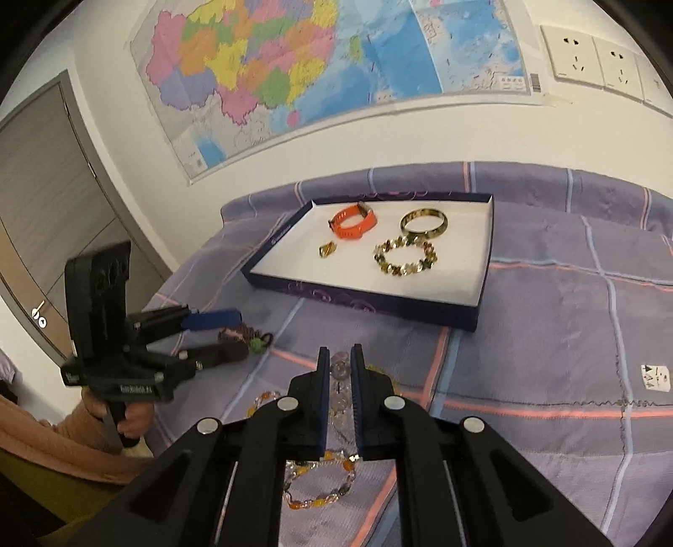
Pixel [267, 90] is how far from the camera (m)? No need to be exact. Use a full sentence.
The picture puts pixel [267, 90] at a depth of 0.37 metres.
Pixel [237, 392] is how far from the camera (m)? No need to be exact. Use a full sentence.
The picture puts pixel [237, 392] at a depth of 0.23 metres.
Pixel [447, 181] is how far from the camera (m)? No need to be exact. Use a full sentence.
The picture puts pixel [447, 181] at a depth of 0.35 metres.
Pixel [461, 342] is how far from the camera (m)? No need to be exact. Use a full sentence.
The picture puts pixel [461, 342] at a depth of 0.19 metres.
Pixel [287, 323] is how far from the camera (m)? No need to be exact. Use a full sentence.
The picture puts pixel [287, 323] at a depth of 0.28 metres.
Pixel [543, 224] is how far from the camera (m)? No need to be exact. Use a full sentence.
The picture puts pixel [543, 224] at a depth of 0.23 metres.
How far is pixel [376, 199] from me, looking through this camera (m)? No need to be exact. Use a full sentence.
In this image, the depth of pixel [376, 199] is roughly 0.36 metres.
